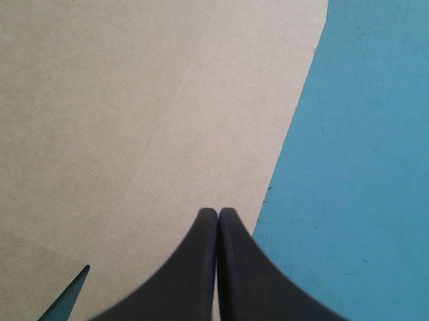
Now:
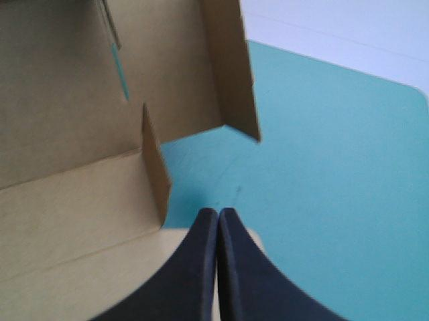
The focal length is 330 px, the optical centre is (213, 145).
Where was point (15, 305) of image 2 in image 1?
[28, 139]
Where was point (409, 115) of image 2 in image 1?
out of view
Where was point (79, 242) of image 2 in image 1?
[99, 71]
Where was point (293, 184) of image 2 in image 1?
[388, 11]
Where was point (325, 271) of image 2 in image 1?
[421, 123]
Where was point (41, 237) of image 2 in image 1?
[52, 63]
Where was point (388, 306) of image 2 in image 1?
out of view
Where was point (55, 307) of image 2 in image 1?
[77, 145]
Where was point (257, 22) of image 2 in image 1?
out of view
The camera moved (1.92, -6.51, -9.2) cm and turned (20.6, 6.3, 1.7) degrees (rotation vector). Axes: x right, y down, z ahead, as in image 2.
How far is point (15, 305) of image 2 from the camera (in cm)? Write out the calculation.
Match in image 1: (28, 139)
Lens distortion: small
Without the rotation = (28, 139) rotated by (-20.6, -6.3, -1.7) degrees = (-36, 274)
Shift in x = -36 - 15 = -51 px
Pixels from centre = -36 - 213 = -249 px
Depth = (focal length * move right - pixels from centre * move ahead) / shift = (330 * 1.92 - (-249) * (-9.2)) / (-51) = (633.6 - 2290.8) / (-51) = -1657.2 / (-51) = 32.5 cm
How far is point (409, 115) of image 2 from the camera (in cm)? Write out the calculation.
Match in image 1: out of view, so can't triangulate
Depth by eye ≈ 60.6 cm
